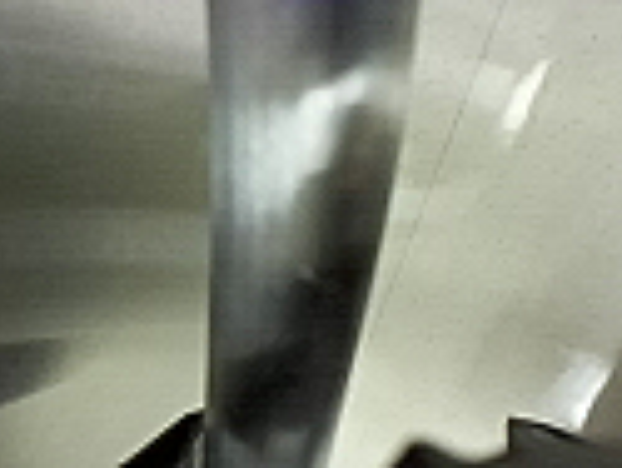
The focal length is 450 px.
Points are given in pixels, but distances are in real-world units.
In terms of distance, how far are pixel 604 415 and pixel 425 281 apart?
0.378 meters

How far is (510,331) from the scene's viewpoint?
30.93 inches

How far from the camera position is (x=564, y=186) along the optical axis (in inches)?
28.45

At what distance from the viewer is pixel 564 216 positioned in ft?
2.395

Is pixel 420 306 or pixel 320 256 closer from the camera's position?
pixel 320 256

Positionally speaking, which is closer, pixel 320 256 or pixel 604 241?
pixel 320 256

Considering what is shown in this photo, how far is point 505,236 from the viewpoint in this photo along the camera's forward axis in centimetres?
76.0

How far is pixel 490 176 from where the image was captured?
0.753 metres

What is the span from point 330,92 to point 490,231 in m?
0.752

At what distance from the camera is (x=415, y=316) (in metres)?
0.814

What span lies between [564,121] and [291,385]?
0.755m

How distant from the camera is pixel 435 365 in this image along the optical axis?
824 mm

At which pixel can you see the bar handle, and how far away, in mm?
(306,251), 83 mm

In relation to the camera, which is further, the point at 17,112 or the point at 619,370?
the point at 619,370

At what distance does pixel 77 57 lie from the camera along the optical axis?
0.611 feet

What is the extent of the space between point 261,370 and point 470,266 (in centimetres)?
74.1

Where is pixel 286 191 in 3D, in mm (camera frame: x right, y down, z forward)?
(-4, -7, 77)

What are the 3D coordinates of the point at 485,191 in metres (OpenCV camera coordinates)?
(0.287, -0.070, 0.757)
